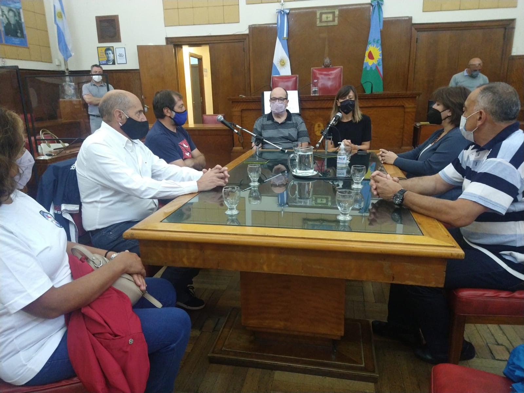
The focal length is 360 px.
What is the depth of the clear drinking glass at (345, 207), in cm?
125.7
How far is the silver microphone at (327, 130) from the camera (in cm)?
243.6
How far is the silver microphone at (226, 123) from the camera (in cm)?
237.3
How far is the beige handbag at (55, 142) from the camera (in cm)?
354.7
